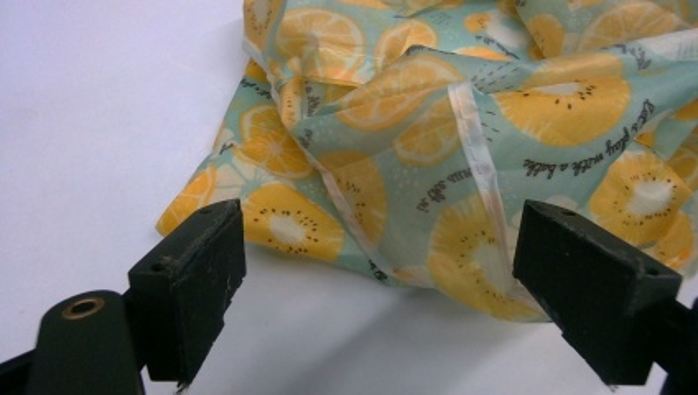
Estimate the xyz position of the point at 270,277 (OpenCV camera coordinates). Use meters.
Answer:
(-0.036, 0.037, 0.165)

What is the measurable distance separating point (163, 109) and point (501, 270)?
0.672 ft

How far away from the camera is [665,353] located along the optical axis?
0.06 meters

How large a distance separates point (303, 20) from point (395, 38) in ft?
0.15

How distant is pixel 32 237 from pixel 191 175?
0.256 feet

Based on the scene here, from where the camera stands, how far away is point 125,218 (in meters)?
0.18

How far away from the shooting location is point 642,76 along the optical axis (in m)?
0.13

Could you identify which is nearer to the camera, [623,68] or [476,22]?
[623,68]

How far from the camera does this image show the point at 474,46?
0.823ft

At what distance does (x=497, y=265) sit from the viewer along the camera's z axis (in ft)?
0.39

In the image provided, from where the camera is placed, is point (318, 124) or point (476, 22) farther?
point (476, 22)

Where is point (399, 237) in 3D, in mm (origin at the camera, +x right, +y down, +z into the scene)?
(19, 15, 138)

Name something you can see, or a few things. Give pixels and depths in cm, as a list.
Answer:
- pale seam strip (478, 155): 11.5 cm

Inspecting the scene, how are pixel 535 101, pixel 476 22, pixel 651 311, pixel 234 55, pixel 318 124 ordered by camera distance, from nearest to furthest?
pixel 651 311, pixel 535 101, pixel 318 124, pixel 234 55, pixel 476 22

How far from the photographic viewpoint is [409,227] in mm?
135

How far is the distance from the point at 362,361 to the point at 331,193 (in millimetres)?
73

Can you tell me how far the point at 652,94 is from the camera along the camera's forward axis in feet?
0.41

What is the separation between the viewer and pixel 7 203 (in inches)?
7.10
